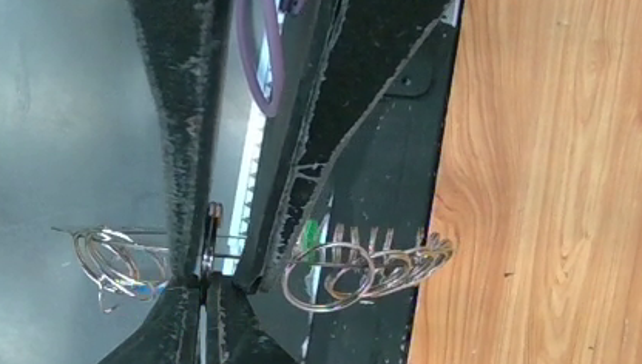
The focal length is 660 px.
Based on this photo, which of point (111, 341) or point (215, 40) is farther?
point (111, 341)

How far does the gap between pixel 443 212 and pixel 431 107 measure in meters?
0.07

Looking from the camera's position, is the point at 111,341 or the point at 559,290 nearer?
the point at 559,290

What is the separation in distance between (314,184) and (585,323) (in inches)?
14.18

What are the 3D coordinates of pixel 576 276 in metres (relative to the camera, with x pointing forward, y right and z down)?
(0.429, 0.151, 0.058)

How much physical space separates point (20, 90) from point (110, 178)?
0.377 ft

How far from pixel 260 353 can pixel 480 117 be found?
1.248ft

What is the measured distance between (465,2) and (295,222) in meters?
0.38

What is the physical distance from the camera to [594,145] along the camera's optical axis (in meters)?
0.44

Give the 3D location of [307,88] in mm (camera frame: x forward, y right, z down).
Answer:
(100, -2, -14)

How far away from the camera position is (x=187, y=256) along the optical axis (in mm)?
121

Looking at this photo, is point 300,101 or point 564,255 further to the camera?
point 564,255

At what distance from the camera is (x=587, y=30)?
0.45 m

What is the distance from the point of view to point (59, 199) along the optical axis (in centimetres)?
49.5

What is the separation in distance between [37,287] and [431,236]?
0.30 metres

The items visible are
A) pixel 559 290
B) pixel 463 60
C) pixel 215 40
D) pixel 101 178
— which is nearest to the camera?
pixel 215 40

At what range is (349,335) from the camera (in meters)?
0.44

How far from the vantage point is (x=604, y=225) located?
16.98 inches

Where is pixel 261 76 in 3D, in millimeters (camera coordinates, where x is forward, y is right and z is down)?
(476, -44, -75)

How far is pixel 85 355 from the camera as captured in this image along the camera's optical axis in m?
0.47

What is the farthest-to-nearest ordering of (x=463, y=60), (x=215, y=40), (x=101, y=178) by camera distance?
(x=101, y=178) → (x=463, y=60) → (x=215, y=40)

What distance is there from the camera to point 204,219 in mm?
117

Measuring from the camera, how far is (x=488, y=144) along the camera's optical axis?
45.0 centimetres
